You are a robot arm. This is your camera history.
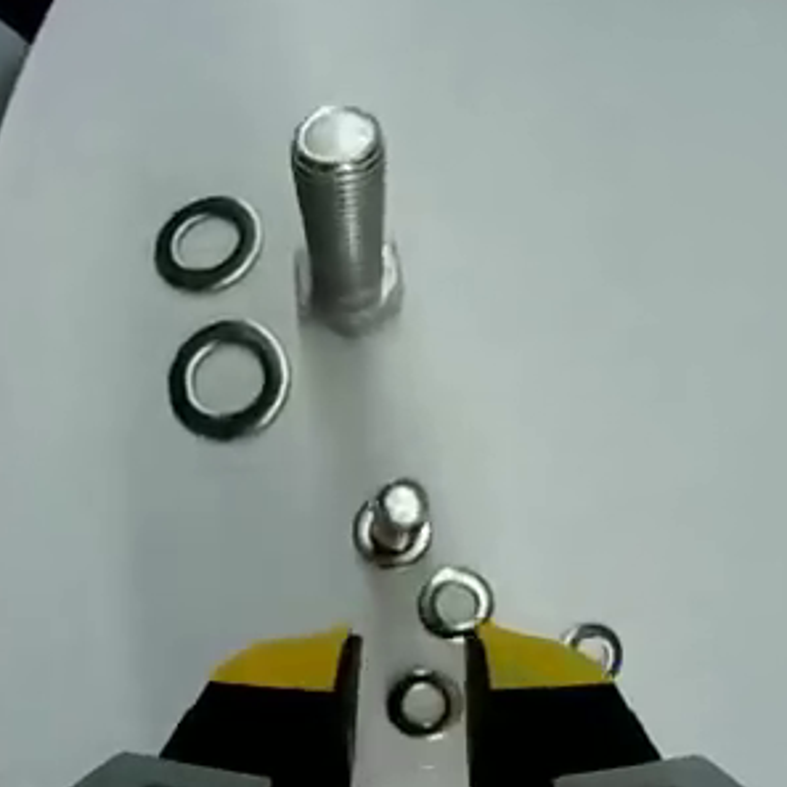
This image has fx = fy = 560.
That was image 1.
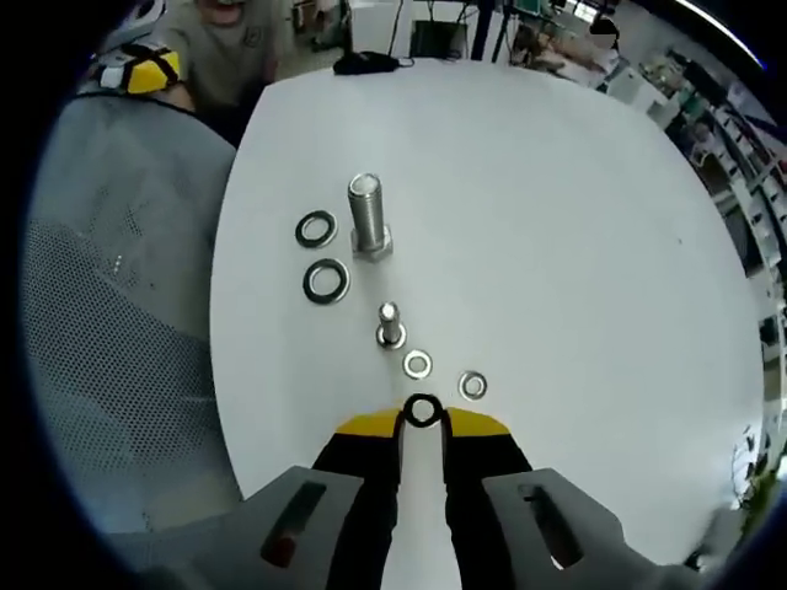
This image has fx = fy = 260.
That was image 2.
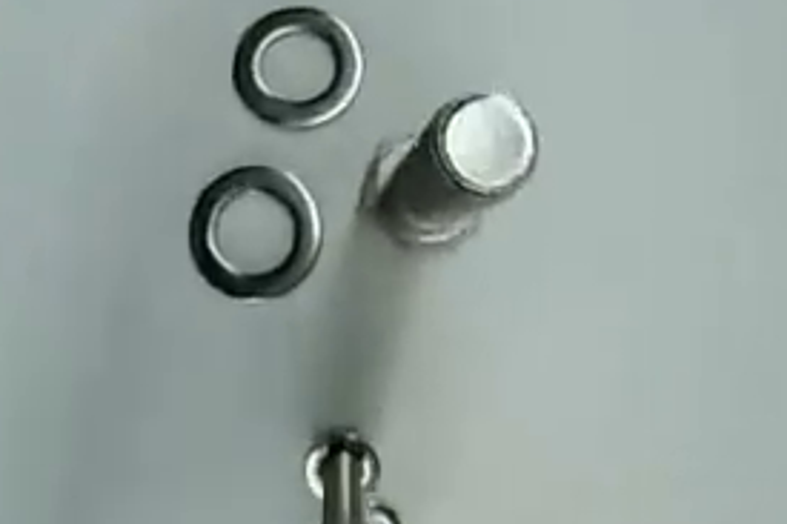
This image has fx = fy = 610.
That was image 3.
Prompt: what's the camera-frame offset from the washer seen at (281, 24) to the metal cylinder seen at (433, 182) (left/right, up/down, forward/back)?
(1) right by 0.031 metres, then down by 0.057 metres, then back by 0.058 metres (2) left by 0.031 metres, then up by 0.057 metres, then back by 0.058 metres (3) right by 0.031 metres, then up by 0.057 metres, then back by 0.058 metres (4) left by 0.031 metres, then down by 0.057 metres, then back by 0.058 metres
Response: (1) right by 0.031 metres, then down by 0.057 metres, then back by 0.058 metres

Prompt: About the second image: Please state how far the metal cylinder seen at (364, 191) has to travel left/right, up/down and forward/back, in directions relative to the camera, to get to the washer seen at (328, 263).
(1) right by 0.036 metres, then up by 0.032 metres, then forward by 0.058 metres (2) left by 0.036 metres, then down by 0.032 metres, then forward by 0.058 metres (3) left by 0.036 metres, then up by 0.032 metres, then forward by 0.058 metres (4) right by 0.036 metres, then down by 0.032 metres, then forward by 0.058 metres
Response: (2) left by 0.036 metres, then down by 0.032 metres, then forward by 0.058 metres

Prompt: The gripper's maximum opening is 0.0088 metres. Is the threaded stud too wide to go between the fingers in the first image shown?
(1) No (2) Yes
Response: (2) Yes

